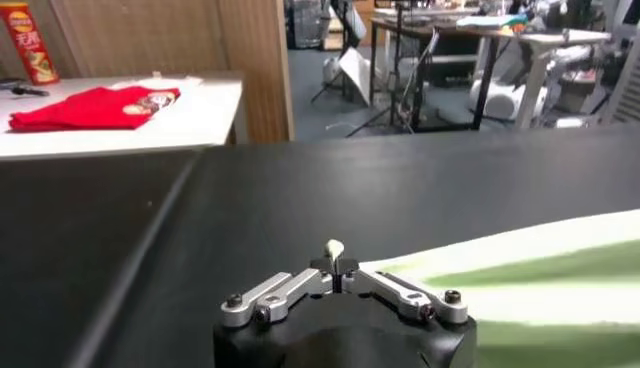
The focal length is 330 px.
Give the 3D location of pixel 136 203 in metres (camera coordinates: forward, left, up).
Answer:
(0.409, 0.230, -0.023)

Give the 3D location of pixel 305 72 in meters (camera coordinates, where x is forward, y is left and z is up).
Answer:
(4.369, 0.199, 1.496)

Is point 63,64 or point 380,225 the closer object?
point 380,225

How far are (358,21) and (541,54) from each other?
2.361m

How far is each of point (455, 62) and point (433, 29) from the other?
72.43 inches

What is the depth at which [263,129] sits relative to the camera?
111.9cm

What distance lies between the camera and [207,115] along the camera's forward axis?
2.329 ft

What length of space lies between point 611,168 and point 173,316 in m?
0.572

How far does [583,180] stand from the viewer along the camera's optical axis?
0.425m

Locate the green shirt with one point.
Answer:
(521, 280)

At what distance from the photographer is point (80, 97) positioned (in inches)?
29.26

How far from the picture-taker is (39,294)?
0.289 meters

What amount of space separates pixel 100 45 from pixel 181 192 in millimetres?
996

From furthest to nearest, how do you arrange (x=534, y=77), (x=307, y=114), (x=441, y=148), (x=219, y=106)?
(x=307, y=114)
(x=534, y=77)
(x=219, y=106)
(x=441, y=148)

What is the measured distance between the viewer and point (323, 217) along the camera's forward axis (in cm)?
37.7

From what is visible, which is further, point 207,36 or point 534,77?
point 534,77

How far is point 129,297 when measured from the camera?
0.285 meters

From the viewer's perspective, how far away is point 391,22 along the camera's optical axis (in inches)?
97.41
